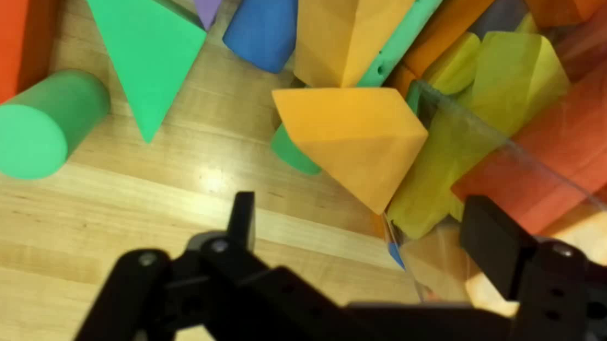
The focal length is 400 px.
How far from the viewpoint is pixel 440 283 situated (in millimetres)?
207

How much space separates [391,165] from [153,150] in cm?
15.5

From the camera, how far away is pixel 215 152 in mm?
270

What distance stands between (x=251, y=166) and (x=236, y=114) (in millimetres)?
39

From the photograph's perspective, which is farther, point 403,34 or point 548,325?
point 403,34

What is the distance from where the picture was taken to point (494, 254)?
141mm

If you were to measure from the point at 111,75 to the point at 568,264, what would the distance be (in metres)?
0.241

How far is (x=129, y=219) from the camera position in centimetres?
28.5

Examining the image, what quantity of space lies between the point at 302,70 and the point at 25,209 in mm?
214

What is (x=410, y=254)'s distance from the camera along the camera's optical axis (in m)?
0.238

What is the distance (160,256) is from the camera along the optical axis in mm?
107

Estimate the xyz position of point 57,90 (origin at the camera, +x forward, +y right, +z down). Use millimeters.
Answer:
(197, -124, -40)

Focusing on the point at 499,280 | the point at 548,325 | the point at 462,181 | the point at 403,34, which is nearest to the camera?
the point at 548,325

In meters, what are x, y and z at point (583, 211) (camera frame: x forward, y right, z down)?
(0.175, 0.118, 0.017)

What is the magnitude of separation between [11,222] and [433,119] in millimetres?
286

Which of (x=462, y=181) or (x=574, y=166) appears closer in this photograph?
(x=574, y=166)

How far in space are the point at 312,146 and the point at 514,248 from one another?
0.086 meters

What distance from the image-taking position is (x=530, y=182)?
16.8 cm

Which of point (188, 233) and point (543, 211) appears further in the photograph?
point (188, 233)

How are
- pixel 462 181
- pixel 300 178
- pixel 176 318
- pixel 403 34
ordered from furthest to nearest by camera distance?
pixel 300 178, pixel 403 34, pixel 462 181, pixel 176 318

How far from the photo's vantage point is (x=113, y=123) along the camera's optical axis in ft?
0.824

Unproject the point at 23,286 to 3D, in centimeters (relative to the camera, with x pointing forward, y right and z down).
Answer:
(30.0, -21.4, 8.9)

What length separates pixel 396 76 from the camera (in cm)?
25.0
